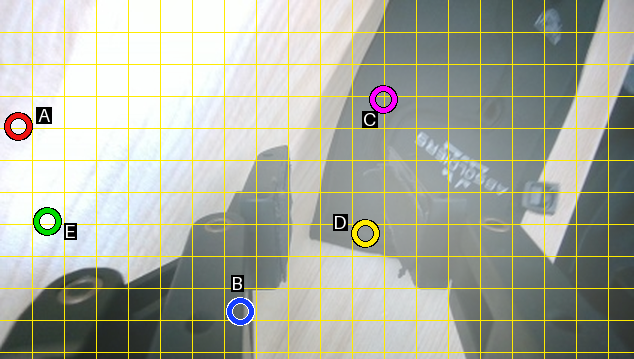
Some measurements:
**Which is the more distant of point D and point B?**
Point D.

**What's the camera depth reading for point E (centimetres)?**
13.1 cm.

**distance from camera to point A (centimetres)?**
13.4 cm.

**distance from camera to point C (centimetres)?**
14.1 cm.

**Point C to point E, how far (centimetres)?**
14.9 cm.

